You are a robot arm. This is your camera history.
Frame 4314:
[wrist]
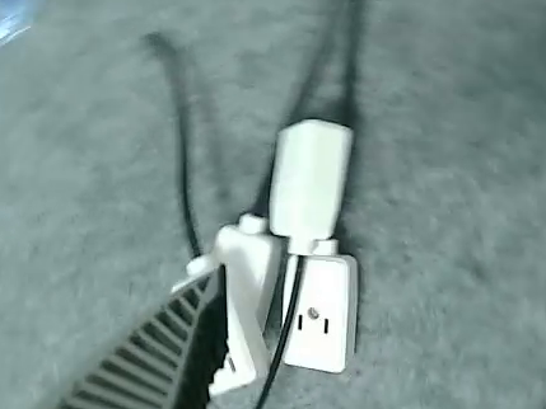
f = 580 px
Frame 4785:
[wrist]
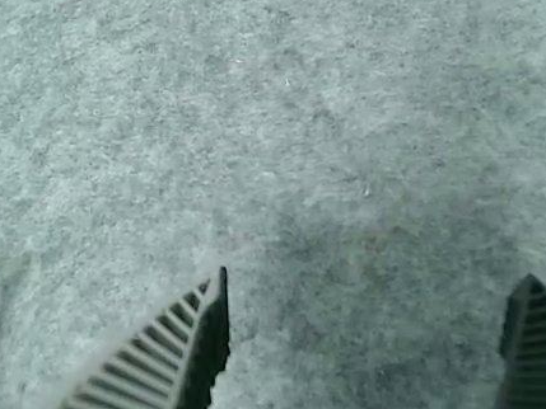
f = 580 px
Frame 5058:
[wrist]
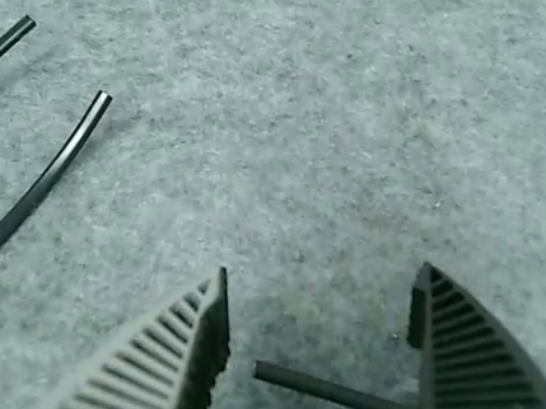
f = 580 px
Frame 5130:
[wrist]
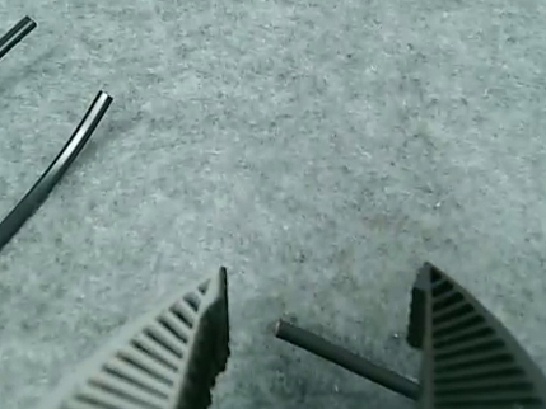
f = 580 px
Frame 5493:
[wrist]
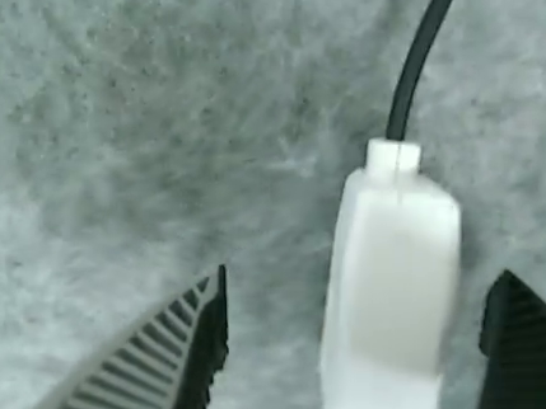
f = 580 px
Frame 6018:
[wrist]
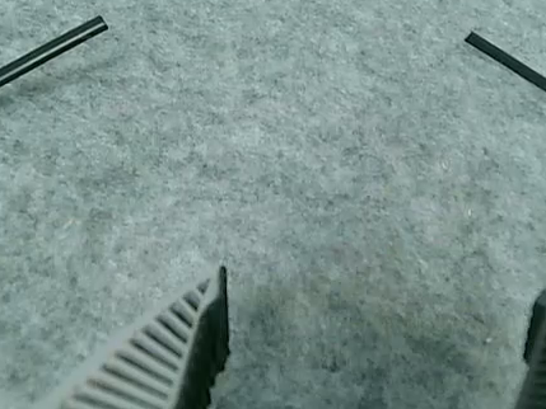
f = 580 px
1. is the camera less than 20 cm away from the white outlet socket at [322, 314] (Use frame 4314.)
Nope.
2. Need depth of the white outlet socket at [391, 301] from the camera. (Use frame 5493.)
Approx. 10.7 cm.
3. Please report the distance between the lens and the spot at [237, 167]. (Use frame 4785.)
Approx. 15.5 cm.
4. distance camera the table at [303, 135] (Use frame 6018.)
Approx. 18.1 cm.
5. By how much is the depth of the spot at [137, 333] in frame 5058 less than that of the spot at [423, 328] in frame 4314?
14.7 cm.
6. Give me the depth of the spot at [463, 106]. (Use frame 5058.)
Approx. 19.4 cm.
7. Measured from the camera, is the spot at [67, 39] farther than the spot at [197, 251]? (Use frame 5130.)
Yep.
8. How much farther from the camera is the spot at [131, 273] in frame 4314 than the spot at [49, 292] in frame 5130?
15.0 cm.
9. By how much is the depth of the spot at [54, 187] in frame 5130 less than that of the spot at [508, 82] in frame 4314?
6.6 cm.
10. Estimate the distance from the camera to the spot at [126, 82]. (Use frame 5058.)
Approx. 18.0 cm.
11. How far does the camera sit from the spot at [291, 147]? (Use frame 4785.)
Approx. 15.3 cm.
